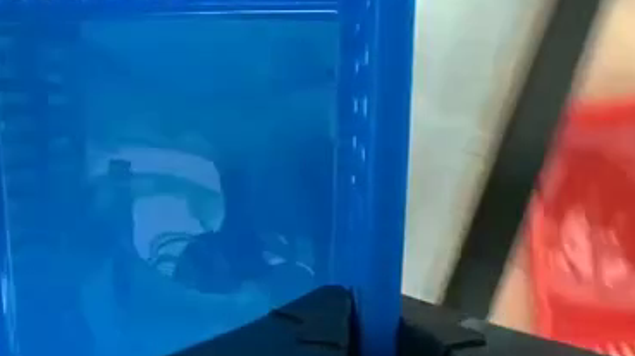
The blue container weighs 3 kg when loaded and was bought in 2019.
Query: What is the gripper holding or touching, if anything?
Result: The blue container's edge
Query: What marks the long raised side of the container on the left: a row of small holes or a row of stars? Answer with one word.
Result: holes
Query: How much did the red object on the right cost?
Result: I can't tell its price from the photo.
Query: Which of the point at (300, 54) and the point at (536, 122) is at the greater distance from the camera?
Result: the point at (536, 122)
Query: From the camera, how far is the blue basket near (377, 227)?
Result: 7.7 cm
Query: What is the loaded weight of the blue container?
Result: The blue container weighs 3 kg when loaded.
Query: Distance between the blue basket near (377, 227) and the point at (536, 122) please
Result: 23.1 cm
